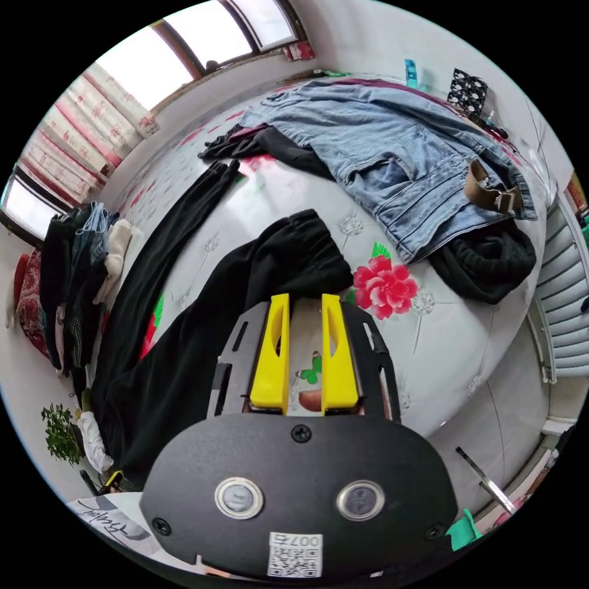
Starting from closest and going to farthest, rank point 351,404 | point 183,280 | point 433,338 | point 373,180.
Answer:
1. point 351,404
2. point 433,338
3. point 373,180
4. point 183,280

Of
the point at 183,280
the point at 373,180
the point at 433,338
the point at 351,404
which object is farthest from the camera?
the point at 183,280

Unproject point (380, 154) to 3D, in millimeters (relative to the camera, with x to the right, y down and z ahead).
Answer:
(135, -228, 192)

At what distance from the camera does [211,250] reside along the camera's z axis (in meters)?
0.283

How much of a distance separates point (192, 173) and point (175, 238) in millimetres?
322

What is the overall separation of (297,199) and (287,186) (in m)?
0.047

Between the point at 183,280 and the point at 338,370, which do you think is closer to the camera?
the point at 338,370

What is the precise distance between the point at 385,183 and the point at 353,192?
0.165 feet

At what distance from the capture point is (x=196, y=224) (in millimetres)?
311

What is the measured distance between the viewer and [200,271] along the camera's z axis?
27.7 centimetres

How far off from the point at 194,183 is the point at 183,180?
0.168m

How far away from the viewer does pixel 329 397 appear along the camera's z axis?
6.0 centimetres

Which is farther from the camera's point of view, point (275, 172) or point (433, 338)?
point (275, 172)

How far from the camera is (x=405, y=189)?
0.184 meters

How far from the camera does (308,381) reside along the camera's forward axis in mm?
186

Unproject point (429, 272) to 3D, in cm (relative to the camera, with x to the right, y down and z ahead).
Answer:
(17.2, -3.6, 17.8)

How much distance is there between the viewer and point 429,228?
0.167 metres

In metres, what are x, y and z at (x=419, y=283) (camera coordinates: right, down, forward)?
(0.156, -0.021, 0.179)

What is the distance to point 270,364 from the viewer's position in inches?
2.89

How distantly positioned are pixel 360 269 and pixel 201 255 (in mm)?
273

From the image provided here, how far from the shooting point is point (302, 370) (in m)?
0.192

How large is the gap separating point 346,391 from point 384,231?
8.33 inches

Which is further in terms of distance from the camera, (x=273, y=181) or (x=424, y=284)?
(x=273, y=181)
